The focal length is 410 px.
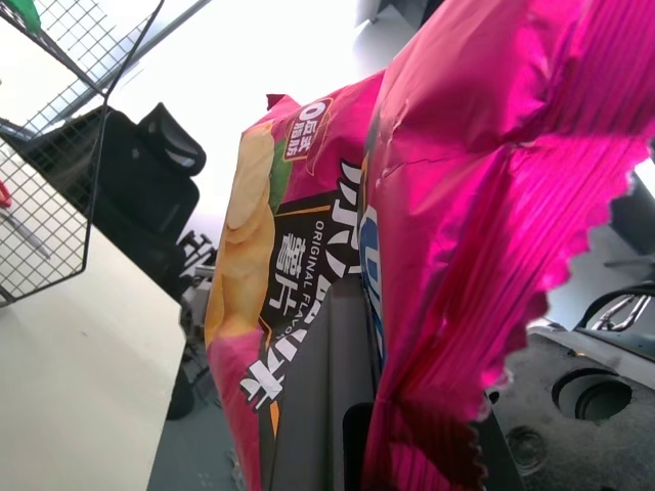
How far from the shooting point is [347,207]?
0.370 feet

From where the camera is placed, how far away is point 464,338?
0.200 feet

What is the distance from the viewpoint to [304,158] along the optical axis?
0.130 m

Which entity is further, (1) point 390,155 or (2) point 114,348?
(2) point 114,348

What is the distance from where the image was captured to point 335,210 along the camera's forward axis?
116 mm

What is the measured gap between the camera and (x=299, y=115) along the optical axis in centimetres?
14.4

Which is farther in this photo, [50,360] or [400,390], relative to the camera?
[50,360]

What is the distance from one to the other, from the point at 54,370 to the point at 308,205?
0.360 meters

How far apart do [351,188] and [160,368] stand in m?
0.492

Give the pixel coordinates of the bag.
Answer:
[490,205]

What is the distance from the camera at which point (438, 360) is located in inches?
2.47

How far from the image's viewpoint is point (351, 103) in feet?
0.386

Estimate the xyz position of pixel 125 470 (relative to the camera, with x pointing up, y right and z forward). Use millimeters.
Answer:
(-190, -171, 340)

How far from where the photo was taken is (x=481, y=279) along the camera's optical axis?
6.1cm

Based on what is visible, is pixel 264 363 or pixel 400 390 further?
pixel 264 363

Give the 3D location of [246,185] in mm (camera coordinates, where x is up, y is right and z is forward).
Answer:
(26, -32, 162)
